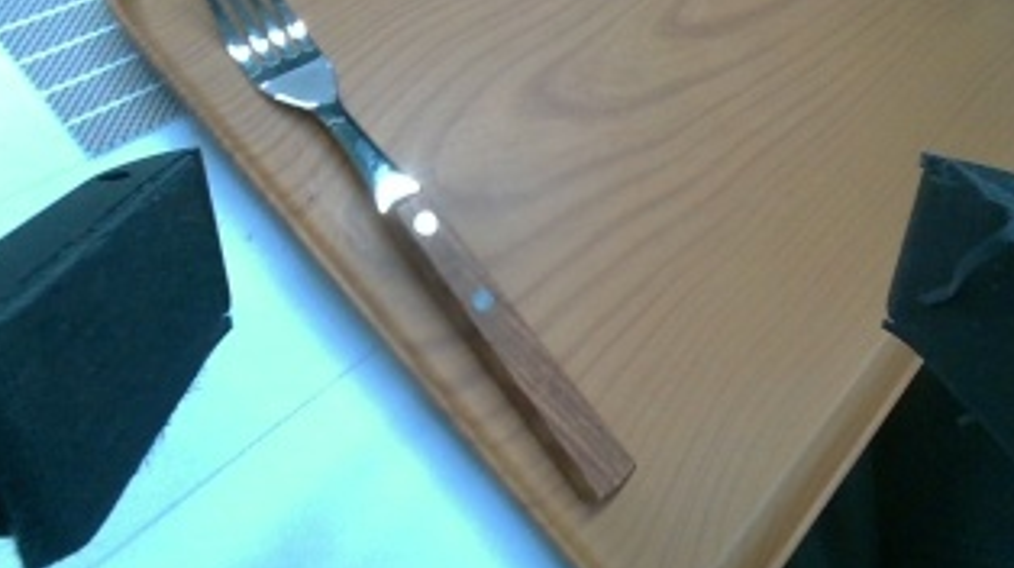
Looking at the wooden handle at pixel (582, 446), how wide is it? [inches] Looks like 0.6 in.
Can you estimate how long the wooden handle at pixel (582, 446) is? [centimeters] Best guess, 10.2 cm.
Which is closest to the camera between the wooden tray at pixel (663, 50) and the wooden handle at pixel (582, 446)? It looks like the wooden handle is nearer.
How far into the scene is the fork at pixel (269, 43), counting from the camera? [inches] It's roughly 8.6 in from the lens.
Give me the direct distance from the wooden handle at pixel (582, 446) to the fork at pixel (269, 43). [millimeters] Looks like 154 mm.
